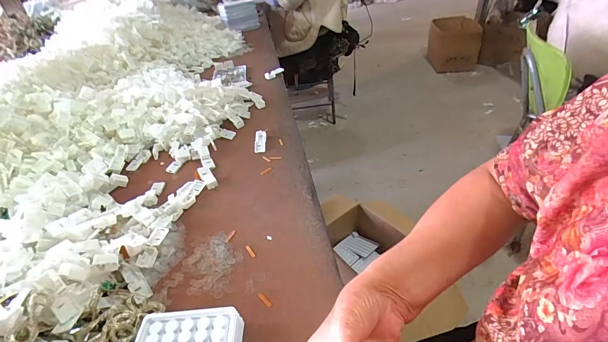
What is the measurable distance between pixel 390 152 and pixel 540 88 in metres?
0.85

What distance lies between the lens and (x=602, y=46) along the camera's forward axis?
1077 millimetres

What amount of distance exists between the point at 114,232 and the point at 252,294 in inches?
8.61

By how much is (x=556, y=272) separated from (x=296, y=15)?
1.46m

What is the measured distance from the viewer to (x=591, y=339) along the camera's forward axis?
179 millimetres

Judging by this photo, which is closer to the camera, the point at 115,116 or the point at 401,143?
the point at 115,116

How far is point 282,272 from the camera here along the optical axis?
395mm

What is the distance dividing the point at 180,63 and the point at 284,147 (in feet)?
1.88

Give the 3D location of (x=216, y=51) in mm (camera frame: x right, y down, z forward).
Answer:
(-277, -379, 1023)

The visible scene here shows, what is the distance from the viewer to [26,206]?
0.46 m

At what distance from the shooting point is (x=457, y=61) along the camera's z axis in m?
2.58

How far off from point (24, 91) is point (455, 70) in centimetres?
268.3

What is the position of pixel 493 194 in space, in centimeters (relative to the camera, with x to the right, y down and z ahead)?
(19.6, 2.4, 33.4)

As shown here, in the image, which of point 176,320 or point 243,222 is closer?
point 176,320

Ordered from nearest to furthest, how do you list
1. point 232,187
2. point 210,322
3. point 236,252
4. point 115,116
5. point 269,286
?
1. point 210,322
2. point 269,286
3. point 236,252
4. point 232,187
5. point 115,116

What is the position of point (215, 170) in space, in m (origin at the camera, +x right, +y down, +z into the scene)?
(-0.155, -0.001, 0.566)

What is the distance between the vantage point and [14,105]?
24.14 inches

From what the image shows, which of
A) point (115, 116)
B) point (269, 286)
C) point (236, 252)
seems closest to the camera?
point (269, 286)

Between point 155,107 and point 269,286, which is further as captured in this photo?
point 155,107

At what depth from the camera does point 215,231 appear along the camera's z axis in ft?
1.49

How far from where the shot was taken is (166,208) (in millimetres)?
492

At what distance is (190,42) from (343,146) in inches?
38.72

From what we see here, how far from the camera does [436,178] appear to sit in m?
1.63
